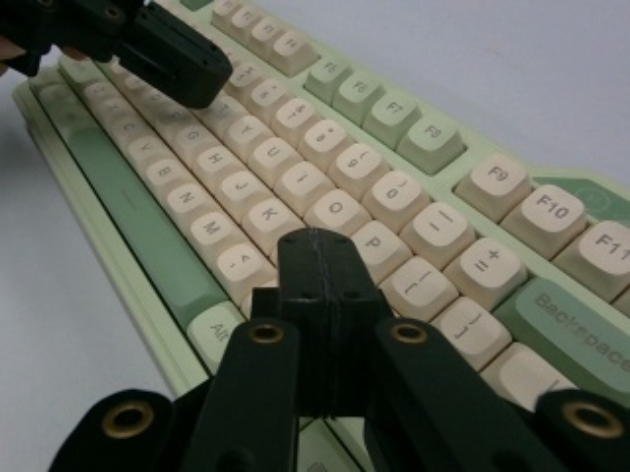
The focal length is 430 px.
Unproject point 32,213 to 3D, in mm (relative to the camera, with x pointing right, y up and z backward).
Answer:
(-139, 11, -197)

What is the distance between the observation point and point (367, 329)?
0.244 ft

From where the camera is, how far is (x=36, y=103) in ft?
0.696

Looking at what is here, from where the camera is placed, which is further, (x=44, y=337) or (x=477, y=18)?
(x=477, y=18)

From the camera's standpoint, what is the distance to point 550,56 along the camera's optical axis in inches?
9.51

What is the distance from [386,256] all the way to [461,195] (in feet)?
0.121

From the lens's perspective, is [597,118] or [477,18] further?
[477,18]

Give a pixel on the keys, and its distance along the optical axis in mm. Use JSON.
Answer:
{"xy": [272, 219], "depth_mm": 150}

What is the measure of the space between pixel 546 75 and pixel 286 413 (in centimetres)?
24.2

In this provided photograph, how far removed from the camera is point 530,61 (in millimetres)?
240

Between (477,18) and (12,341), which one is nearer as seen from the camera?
(12,341)

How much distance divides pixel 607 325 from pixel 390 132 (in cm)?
9.2

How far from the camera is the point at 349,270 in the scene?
83 millimetres

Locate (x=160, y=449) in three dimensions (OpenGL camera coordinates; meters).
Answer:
(-0.018, -0.025, -0.049)

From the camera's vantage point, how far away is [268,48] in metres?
0.205

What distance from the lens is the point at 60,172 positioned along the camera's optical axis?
18.3cm

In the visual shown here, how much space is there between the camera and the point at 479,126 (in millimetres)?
213

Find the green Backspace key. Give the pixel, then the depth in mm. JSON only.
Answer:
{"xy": [581, 339], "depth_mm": 116}

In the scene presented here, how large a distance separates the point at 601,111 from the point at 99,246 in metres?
0.234
